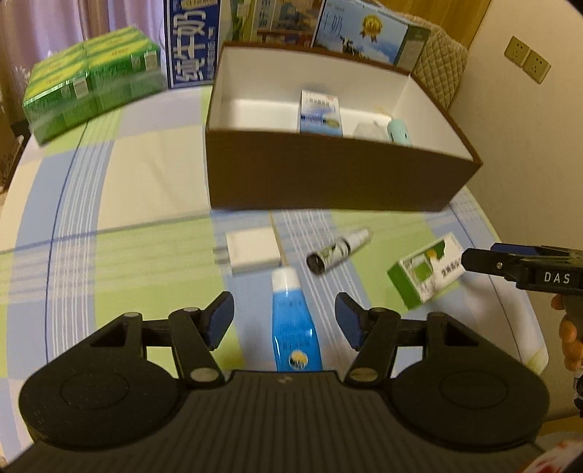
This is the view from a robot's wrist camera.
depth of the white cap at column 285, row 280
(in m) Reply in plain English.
0.256 m or so.

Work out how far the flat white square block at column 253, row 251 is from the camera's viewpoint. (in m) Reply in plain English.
0.269 m, roughly.

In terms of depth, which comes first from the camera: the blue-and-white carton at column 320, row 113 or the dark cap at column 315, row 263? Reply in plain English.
Going with the dark cap.

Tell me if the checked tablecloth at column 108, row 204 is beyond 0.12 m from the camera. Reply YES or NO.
YES

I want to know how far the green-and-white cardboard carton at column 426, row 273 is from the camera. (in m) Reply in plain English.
Maybe 0.279 m.

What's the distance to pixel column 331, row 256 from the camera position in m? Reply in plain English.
The depth is 0.282 m.

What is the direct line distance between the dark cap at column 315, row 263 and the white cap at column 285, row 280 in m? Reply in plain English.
Straight line: 0.044 m.

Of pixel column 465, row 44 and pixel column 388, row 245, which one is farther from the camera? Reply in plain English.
Pixel column 465, row 44 is farther.

